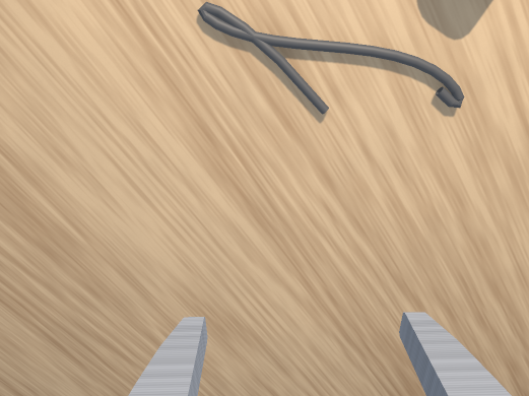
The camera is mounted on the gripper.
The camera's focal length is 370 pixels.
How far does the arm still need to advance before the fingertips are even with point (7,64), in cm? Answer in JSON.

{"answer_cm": 17.0}

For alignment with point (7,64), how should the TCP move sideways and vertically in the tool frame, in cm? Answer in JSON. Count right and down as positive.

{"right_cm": -16.6, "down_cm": -5.5}

